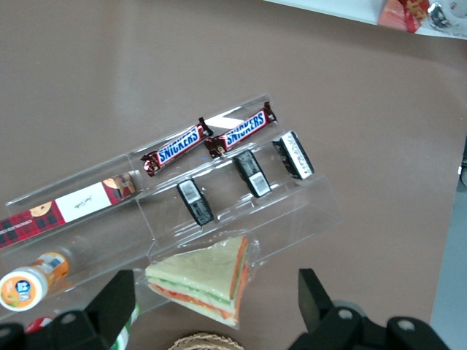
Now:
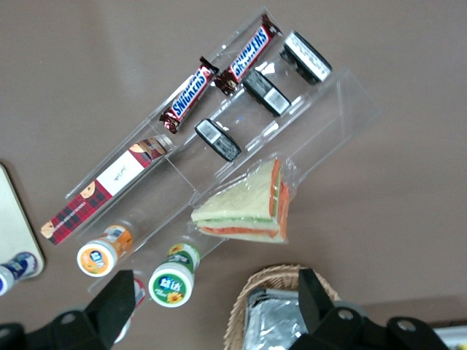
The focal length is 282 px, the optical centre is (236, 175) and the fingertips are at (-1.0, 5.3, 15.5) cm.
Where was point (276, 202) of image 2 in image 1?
[236, 284]
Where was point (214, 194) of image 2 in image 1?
[175, 253]
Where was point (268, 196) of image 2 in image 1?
[231, 276]
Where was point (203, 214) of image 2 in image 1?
[159, 273]
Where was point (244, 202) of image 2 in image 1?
[207, 275]
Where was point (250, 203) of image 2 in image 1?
[212, 277]
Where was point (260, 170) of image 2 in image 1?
[228, 245]
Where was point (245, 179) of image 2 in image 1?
[210, 247]
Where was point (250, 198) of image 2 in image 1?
[213, 273]
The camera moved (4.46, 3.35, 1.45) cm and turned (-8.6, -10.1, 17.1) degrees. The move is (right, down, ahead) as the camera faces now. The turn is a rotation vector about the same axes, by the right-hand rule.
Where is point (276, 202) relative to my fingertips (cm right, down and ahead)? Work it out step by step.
Match in image 1: (236, 284)
Lens distortion: small
With the camera's turn undone = (236, 284) rotated by (8.6, 10.1, -17.1) degrees = (310, 228)
Parallax in x = 310 - 276 = 34 px
Pixels from centre = 310 - 236 = 74 px
Depth = (focal length * move right - pixels from centre * move ahead) / parallax = (282 * 4.46 - 74 * 1.45) / 34 = (1257.72 - 107.3) / 34 = 1150.42 / 34 = 33.8 cm
Right of the camera = (x - centre x) * depth / focal length = (276 - 236) * 33.8 / 282 = 4.8 cm
Down from the camera = (y - centre y) * depth / focal length = (202 - 175) * 33.8 / 282 = 3.2 cm
From the fingertips = (right, down, depth) - fingertips = (4.8, 3.2, 33.8) - (-1.0, 5.3, 15.5) = (5.8, -2.1, 18.3) cm
Between the fingers? no
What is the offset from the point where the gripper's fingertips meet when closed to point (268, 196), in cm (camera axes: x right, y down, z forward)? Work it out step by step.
Match in image 1: (231, 276)
Lens distortion: small
With the camera's turn undone = (231, 276) rotated by (8.6, 10.1, -17.1) degrees = (303, 222)
Parallax in x = 303 - 268 = 35 px
Pixels from centre = 303 - 236 = 67 px
Depth = (focal length * move right - pixels from centre * move ahead) / parallax = (282 * 4.46 - 67 * 1.45) / 35 = (1257.72 - 97.15) / 35 = 1160.57 / 35 = 33.2 cm
Right of the camera = (x - centre x) * depth / focal length = (268 - 236) * 33.2 / 282 = 3.8 cm
Down from the camera = (y - centre y) * depth / focal length = (196 - 175) * 33.2 / 282 = 2.5 cm
From the fingertips = (right, down, depth) - fingertips = (3.8, 2.5, 33.2) - (-1.0, 5.3, 15.5) = (4.8, -2.8, 17.7) cm
Between the fingers? no
